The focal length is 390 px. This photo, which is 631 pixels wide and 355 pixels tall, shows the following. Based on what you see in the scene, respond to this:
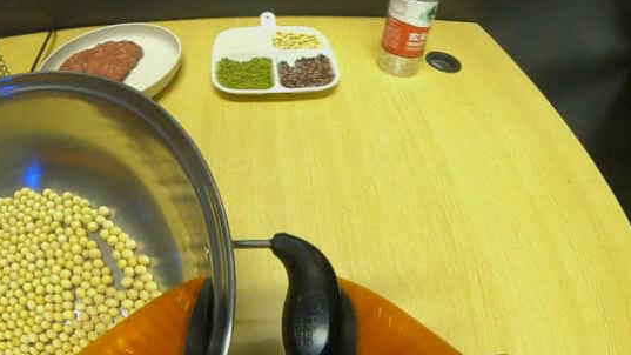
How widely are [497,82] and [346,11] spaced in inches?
10.88

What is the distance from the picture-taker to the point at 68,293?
171mm

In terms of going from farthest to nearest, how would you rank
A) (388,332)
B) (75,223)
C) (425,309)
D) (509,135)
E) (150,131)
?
(509,135)
(425,309)
(75,223)
(150,131)
(388,332)

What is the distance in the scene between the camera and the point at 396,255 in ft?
1.01

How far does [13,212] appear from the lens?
0.19m

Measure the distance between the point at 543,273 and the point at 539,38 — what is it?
556mm

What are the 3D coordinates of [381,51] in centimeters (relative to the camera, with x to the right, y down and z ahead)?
(9.1, -18.5, 46.8)

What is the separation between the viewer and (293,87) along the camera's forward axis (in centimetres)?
42.6

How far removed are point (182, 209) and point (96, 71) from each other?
36.0 cm

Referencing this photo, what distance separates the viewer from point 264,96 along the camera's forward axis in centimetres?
43.4

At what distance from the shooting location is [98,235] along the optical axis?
19.6 cm

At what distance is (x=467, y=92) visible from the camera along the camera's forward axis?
0.46 m

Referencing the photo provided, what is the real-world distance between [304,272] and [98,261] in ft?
0.44

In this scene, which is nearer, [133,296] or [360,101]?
[133,296]

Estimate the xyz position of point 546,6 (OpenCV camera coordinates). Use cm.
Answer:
(45.9, -33.8, 55.1)

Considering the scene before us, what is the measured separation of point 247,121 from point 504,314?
1.105 ft

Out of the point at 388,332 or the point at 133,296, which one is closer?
the point at 388,332

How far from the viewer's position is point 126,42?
450 mm

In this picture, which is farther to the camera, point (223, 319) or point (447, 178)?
point (447, 178)

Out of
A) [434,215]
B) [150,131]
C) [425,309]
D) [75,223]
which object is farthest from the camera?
[434,215]

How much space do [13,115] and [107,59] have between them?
277mm

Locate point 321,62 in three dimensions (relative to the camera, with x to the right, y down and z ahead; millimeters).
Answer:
(10, -165, 462)

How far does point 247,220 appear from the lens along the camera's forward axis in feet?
1.07
